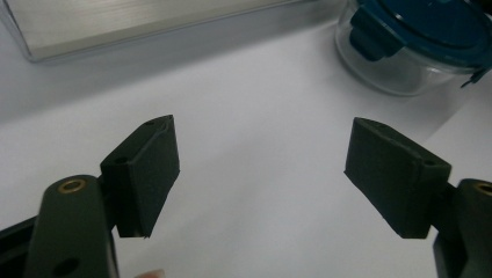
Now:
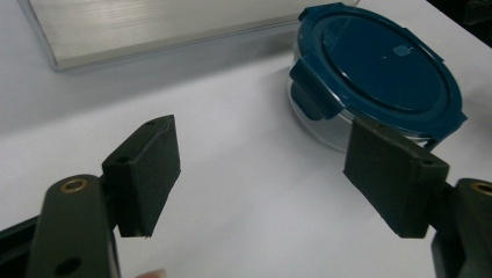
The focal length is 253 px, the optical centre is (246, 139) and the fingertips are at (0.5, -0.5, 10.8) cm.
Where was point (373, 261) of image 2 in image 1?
[378, 253]
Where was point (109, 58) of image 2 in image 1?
[89, 46]
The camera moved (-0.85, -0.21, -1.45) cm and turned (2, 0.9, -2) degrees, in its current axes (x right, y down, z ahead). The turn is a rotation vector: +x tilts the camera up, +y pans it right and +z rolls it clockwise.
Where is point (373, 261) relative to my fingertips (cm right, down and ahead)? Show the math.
Match in image 1: (378, 253)
Lens distortion: small
With the camera's turn undone = (378, 253) rotated by (-2, -0.9, 2) degrees = (371, 267)
Disparity in y = 267 - 261 = 6 px, too small to triangulate
Estimated depth: about 18.9 cm
Right of the camera = (x - centre x) * depth / focal length = (373 - 246) * 18.9 / 253 = 9.5 cm
Down from the camera = (y - centre y) * depth / focal length = (261 - 139) * 18.9 / 253 = 9.1 cm
Offset = (right, down, depth) - fingertips = (9.5, 9.1, 18.9) - (0.5, -0.5, 10.8) = (9.0, 9.6, 8.1) cm
Between the fingers? no
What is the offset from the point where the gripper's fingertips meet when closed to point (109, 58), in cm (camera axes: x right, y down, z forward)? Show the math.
Match in image 1: (89, 46)
Lens distortion: small
With the camera's turn undone = (89, 46) rotated by (-2, -0.9, 2) degrees = (89, 50)
Disparity in x = 89 - 109 = -20 px
Pixels from centre = 89 - 246 = -157 px
Depth = (focal length * move right - pixels from centre * move ahead) / disparity = (253 * (-0.85) - (-157) * (-1.45)) / (-20) = (-215.05 - 227.65) / (-20) = -442.7 / (-20) = 22.1 cm
Right of the camera = (x - centre x) * depth / focal length = (109 - 246) * 22.1 / 253 = -12.0 cm
Down from the camera = (y - centre y) * depth / focal length = (58 - 139) * 22.1 / 253 = -7.1 cm
Offset = (right, down, depth) - fingertips = (-12.0, -7.1, 22.1) - (0.5, -0.5, 10.8) = (-12.5, -6.6, 11.3) cm
Between the fingers? no
